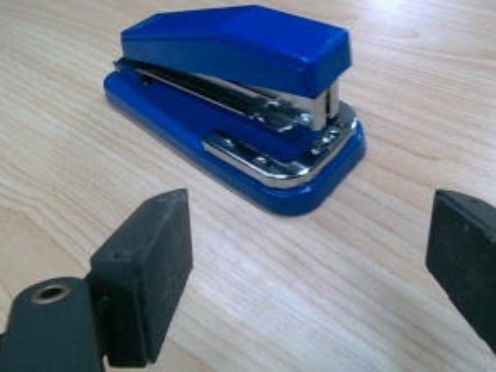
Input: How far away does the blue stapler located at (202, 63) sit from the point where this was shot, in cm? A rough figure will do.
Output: 14 centimeters
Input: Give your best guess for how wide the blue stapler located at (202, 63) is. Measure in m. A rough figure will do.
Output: 0.07 meters
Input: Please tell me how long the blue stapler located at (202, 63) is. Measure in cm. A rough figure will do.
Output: 11 centimeters
